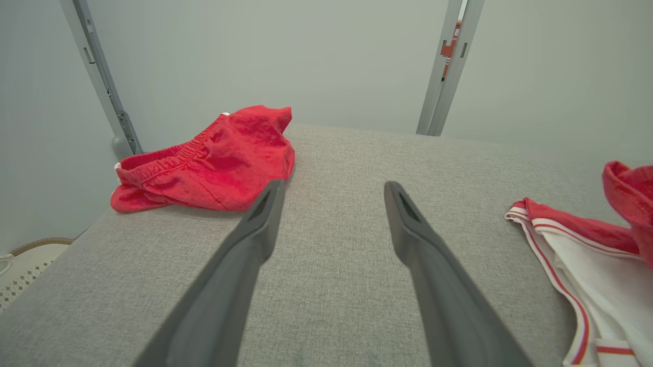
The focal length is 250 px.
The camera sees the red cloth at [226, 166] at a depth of 10.1 inches.
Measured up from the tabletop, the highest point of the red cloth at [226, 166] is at 3.2 inches.
